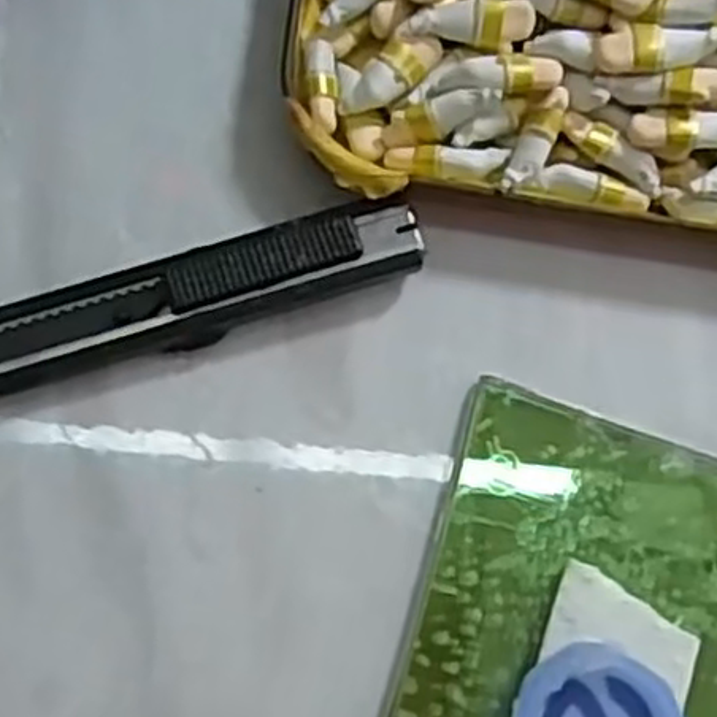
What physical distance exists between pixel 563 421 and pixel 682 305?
3.3 centimetres

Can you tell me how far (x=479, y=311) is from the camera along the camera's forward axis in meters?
0.193

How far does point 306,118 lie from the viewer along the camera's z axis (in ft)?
0.602

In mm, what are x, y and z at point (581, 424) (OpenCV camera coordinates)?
(40, 12, 189)

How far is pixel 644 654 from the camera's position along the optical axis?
17.4 centimetres

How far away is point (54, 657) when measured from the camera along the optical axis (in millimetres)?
175

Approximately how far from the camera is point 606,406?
0.625ft

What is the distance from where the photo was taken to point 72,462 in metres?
0.179

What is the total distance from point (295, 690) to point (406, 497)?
0.038 metres

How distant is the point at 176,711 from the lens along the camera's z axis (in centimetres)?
17.3

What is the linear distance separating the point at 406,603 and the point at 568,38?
0.105 m

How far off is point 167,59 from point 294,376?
6.9cm

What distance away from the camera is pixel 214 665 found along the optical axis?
0.573ft

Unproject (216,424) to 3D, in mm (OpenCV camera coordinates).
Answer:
(-26, 12, 184)

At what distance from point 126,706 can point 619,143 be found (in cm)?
13.1

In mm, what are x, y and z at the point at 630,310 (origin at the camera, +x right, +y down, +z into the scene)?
(51, -9, 196)

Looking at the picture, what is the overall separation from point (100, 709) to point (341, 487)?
5.6cm

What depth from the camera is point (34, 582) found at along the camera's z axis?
177mm
